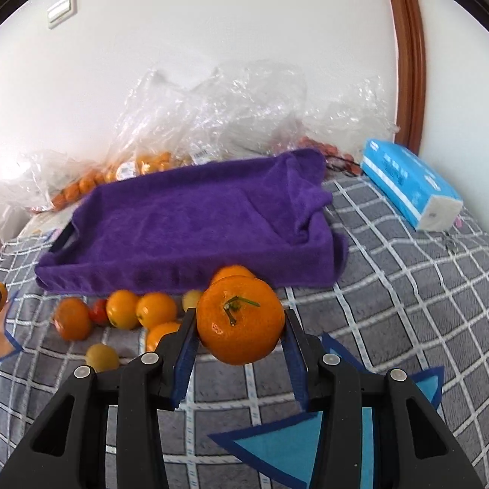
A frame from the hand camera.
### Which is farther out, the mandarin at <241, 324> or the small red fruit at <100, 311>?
small red fruit

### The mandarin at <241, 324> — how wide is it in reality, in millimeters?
40

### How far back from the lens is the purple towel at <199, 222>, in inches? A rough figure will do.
11

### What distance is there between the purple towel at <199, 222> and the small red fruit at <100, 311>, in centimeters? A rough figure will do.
15

